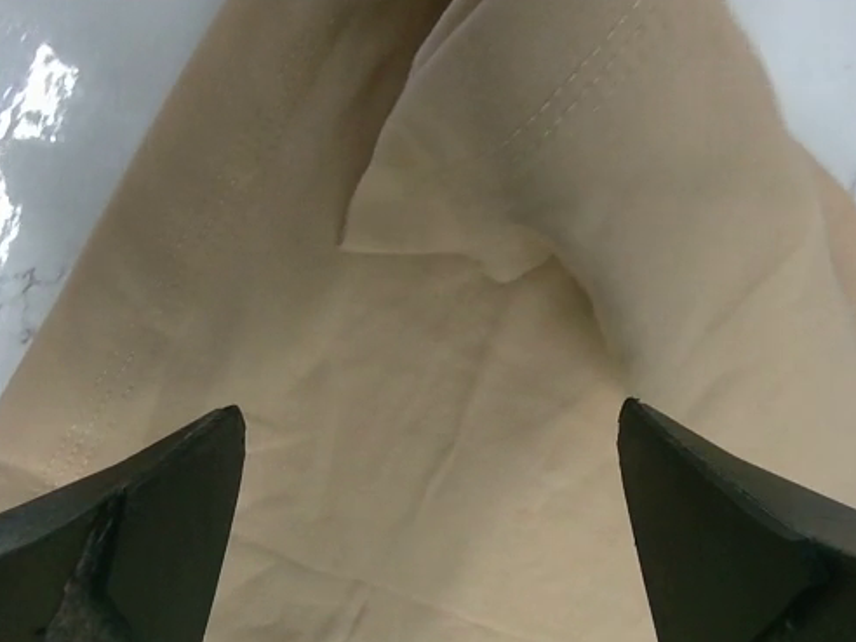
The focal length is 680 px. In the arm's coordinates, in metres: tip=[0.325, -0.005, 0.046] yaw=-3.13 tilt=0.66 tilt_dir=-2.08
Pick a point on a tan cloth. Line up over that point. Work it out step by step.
Tan cloth: at (416, 505)
Where the gripper would land: (381, 368)
Gap right in the image ≈ 0.010 m
Gap up in the image ≈ -0.046 m
Image right, in the arm's axes = (cos(yaw), sin(yaw)) = (cos(-3.13), sin(-3.13)) = (-1.000, -0.012)
Image up, in the arm's axes = (-sin(yaw), cos(yaw)) = (0.012, -1.000)
Move = gap right × image right + gap up × image up = 0.010 × (-1.000, -0.012) + (-0.046) × (0.012, -1.000) = (-0.011, 0.046) m
New position = tip + move = (0.325, -0.005) + (-0.011, 0.046) = (0.314, 0.041) m
Length of the move = √((-0.011)² + 0.046²) = 0.047 m
Lined up to begin with (within 0.02 m)? 0.047 ≥ 0.02, so no
